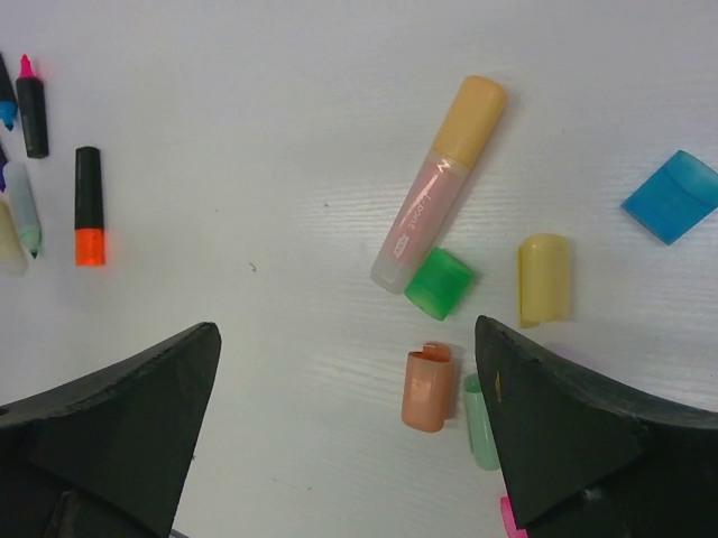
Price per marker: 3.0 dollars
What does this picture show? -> Two dark gripper fingers are above a pale surface scattered with highlighter markers and colourful loose caps.
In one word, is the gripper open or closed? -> Open
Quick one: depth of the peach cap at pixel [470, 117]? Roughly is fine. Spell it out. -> Two hundred ten millimetres.
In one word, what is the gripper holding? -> Nothing
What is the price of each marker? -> Each marker costs 3.0 dollars.
